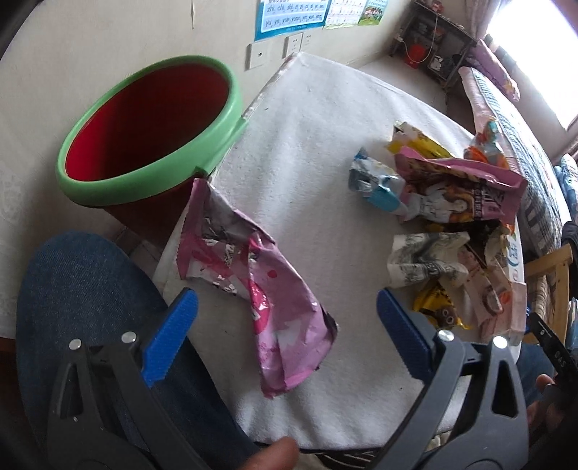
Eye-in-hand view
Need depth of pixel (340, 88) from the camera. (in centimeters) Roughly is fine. 29 centimeters or so.
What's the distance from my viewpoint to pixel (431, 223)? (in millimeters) Depth: 188 millimeters.
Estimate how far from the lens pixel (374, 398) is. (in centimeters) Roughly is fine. It's roughly 14 centimeters from the lens.
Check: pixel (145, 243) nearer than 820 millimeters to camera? Yes
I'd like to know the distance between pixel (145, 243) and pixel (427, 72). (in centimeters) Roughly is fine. About 263 centimeters.
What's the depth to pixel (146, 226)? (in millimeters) It's 227 millimeters away.
